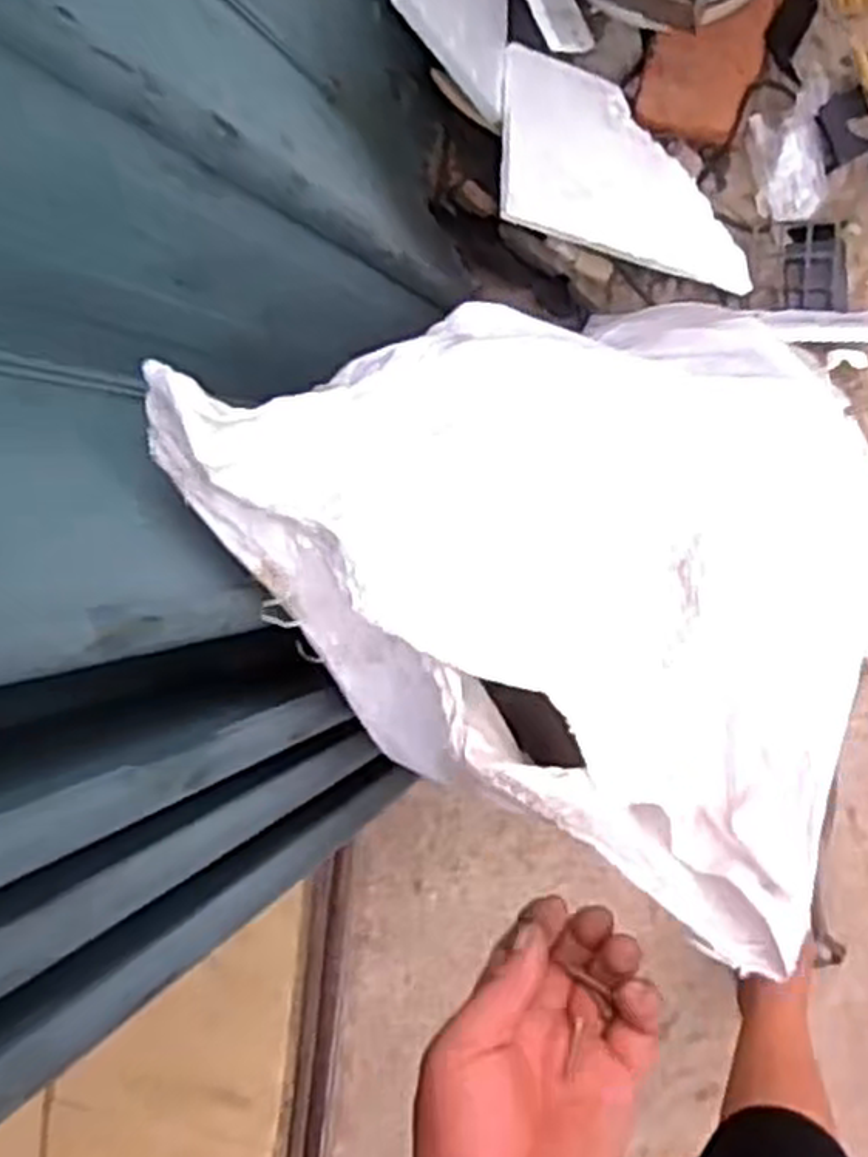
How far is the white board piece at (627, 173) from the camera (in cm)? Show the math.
Opposite edges: (509, 45), (748, 294)
Actual size ≈ 32.8 cm
Apparent size = sqrt((748 - 509)^2 + (294 - 45)^2) = 345 px
Focal length ≈ 1080 px
Distance from the camera = focal length * actual size / apparent size = 1080 * 32.8 / 345 = 102.7 cm
